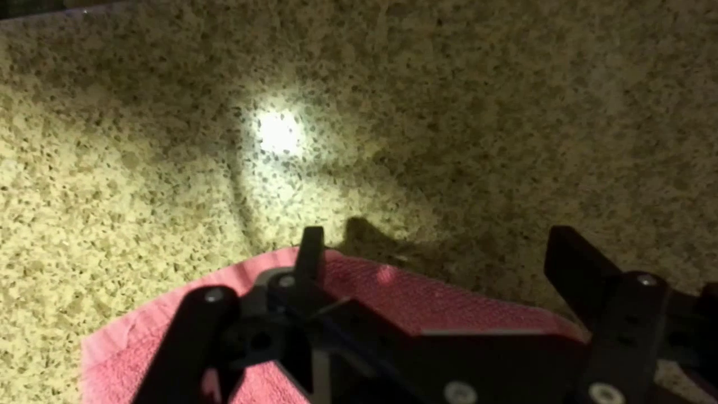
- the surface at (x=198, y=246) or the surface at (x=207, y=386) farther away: the surface at (x=198, y=246)
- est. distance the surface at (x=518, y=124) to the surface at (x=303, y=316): 13.4 cm
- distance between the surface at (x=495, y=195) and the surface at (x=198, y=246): 14.2 cm
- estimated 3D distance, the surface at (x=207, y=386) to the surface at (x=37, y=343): 19.1 cm
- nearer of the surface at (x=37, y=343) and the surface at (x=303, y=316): the surface at (x=303, y=316)
